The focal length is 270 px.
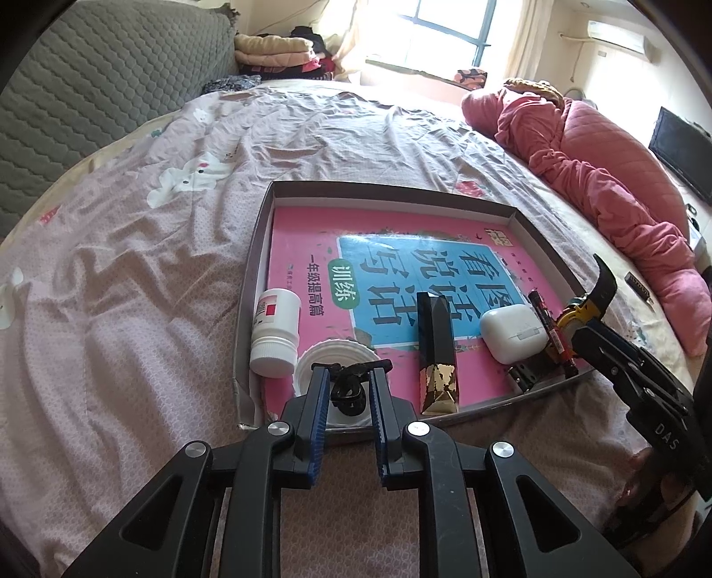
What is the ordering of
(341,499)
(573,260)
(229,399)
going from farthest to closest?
(573,260) > (229,399) > (341,499)

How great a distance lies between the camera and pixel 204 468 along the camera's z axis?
57mm

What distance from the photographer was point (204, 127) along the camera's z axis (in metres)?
0.406

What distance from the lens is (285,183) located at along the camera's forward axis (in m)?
0.243

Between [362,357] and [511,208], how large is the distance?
0.294 m

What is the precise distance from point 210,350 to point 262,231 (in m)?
0.100

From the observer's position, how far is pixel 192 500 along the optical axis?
0.044m

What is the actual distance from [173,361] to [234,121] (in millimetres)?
537

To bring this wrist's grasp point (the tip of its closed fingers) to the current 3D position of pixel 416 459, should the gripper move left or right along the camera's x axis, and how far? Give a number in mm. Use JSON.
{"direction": "right", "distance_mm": 19}

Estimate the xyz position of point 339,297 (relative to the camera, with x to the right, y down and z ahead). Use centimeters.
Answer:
(-0.8, -0.5, 19.2)

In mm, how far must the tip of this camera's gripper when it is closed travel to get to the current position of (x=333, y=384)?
9

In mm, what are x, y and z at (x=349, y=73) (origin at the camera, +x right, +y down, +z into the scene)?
(-10, -1993, 1740)

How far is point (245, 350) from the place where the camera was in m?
0.132

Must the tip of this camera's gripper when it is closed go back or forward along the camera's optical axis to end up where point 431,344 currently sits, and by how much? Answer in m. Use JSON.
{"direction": "forward", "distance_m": 0.021}

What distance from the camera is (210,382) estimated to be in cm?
14.1

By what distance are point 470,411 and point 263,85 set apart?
5.077 feet

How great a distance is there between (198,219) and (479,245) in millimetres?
288

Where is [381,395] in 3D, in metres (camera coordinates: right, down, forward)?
(0.011, 0.033, 0.097)

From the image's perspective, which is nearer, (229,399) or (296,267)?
(229,399)

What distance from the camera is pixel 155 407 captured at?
0.372ft

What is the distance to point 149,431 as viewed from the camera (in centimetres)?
10.7

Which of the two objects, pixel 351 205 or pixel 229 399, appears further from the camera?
pixel 351 205

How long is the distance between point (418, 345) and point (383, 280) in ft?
0.199

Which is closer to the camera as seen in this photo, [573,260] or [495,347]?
[495,347]

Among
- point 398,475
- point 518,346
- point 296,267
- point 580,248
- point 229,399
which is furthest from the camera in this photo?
point 580,248

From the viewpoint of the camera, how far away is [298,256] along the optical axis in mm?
215

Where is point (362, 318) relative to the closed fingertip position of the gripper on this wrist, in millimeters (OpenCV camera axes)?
(8, -26, 53)
